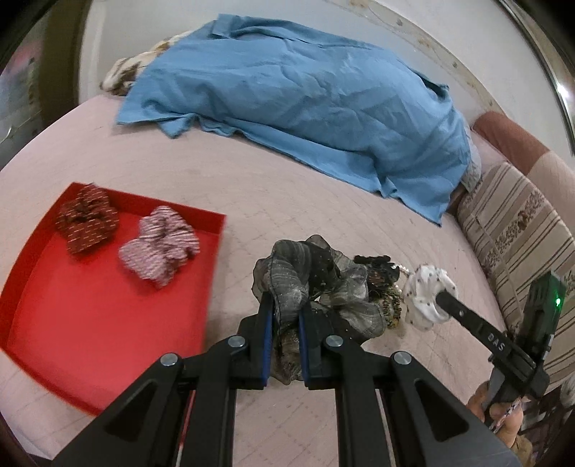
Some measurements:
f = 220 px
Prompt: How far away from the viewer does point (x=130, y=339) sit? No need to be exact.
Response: 15 centimeters.

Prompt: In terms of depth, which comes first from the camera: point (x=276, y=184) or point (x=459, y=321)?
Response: Point (x=459, y=321).

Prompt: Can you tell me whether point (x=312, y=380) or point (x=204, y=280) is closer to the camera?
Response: Point (x=312, y=380).

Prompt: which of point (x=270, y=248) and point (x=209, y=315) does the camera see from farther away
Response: Point (x=270, y=248).

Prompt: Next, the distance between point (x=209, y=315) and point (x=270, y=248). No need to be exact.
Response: 12 centimeters.

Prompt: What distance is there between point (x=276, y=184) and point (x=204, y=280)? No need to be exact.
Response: 23 centimeters.

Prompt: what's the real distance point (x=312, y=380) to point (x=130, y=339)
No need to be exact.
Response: 18 centimeters.

